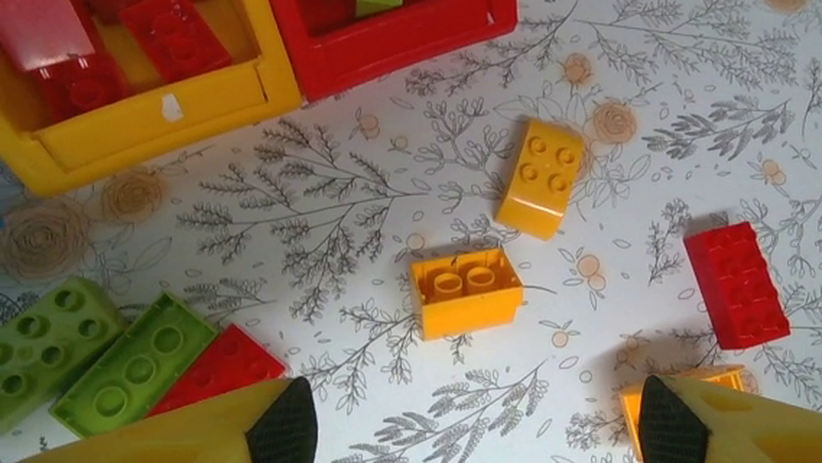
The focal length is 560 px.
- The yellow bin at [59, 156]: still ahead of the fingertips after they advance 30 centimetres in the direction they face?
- No
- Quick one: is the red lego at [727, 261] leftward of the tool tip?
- No
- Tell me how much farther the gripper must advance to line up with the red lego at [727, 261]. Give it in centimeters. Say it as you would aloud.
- Eighteen centimetres
